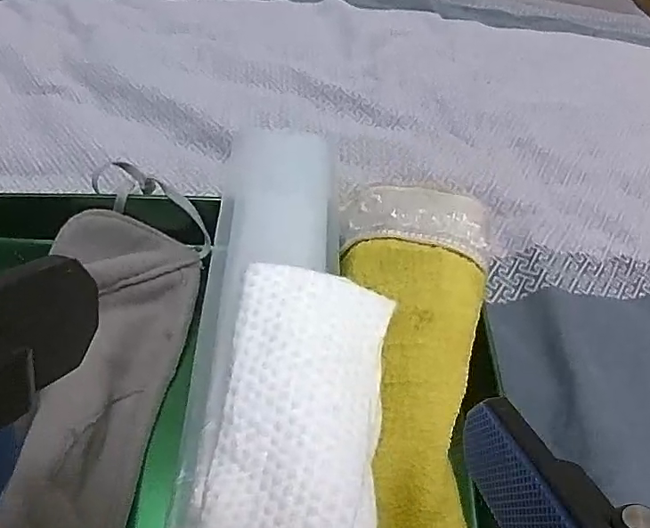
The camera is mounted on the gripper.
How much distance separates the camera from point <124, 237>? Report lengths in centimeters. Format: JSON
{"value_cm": 25.1}

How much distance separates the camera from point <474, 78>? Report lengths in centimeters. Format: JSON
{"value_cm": 47.9}

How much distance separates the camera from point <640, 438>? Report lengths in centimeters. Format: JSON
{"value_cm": 26.8}

